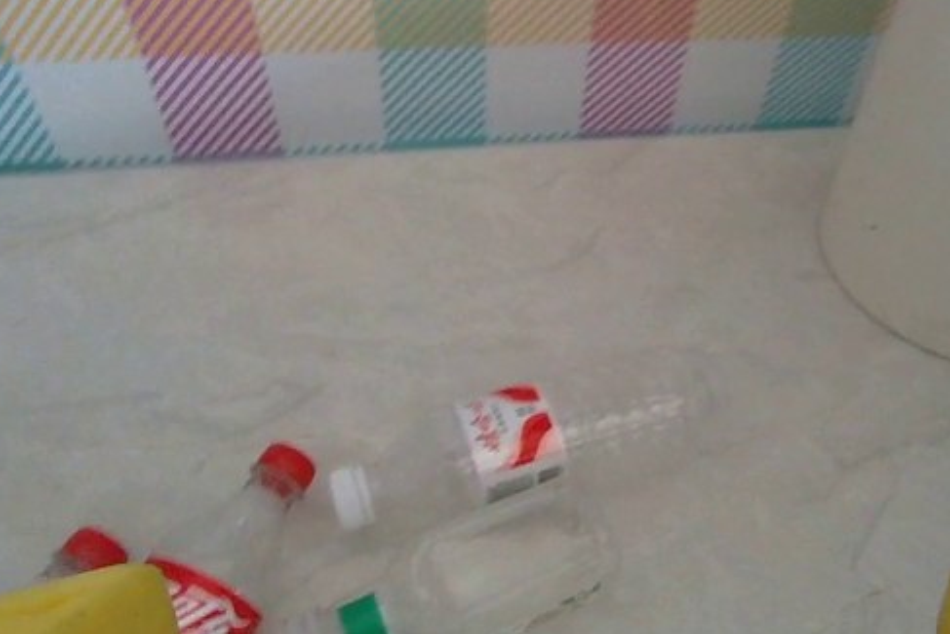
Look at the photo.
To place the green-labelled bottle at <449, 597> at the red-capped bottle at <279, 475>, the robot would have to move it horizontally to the left in the image.
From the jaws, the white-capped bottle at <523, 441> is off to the left as seen in the photo.
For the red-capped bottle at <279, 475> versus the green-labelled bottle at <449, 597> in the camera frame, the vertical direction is up.
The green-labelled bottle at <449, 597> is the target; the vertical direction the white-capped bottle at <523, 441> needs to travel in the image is down.
